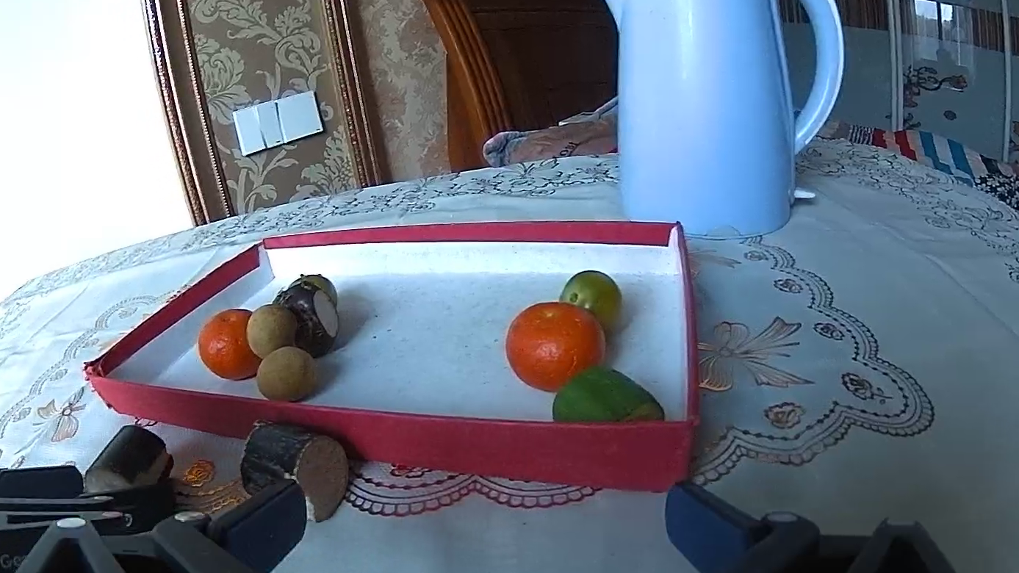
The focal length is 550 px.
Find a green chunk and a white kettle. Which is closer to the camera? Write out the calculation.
Green chunk: at (602, 394), depth ≈ 19.2 cm
White kettle: at (712, 135), depth ≈ 35.8 cm
Depths: 19.2 < 35.8
Closer to the camera: green chunk
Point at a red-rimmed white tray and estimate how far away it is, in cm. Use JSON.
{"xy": [418, 384], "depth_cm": 26.7}
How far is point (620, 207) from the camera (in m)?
0.464
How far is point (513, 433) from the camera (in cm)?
18.5
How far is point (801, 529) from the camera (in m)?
0.077
